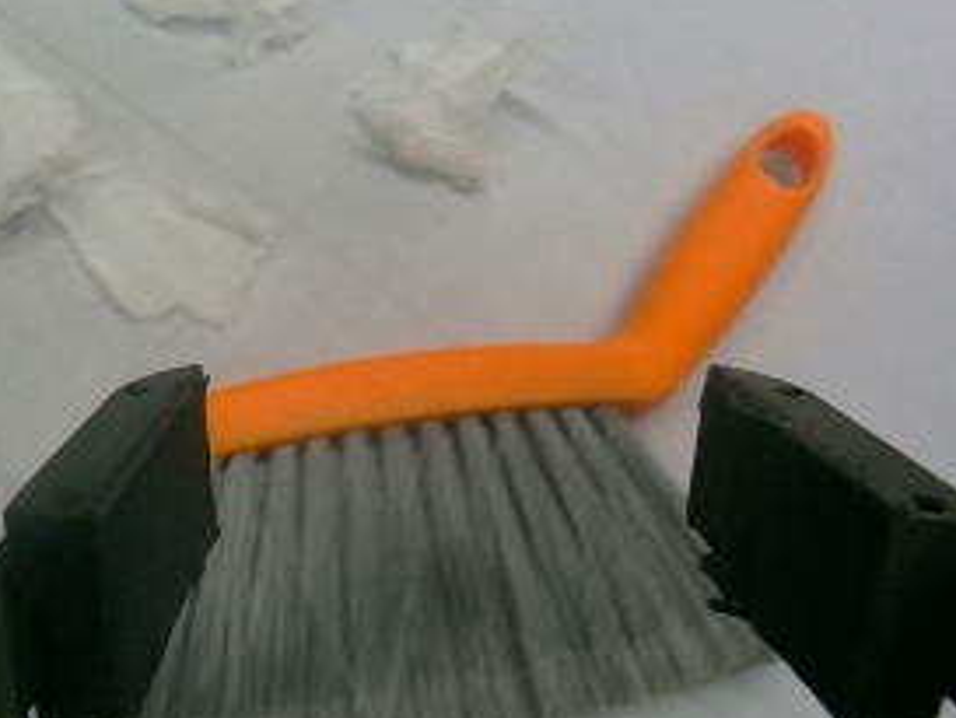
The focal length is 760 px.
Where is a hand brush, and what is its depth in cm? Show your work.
Position in the image: (449, 597)
Endpoints: (401, 358), (573, 714)
Apparent span = sqrt((573 - 401)^2 + (714 - 358)^2) = 395 px
True span: about 8.1 cm
Depth = focal length * true span / apparent span = 760 * 8.1 / 395 = 15.6 cm
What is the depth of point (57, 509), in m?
0.067
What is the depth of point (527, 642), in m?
0.152
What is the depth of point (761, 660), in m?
0.160
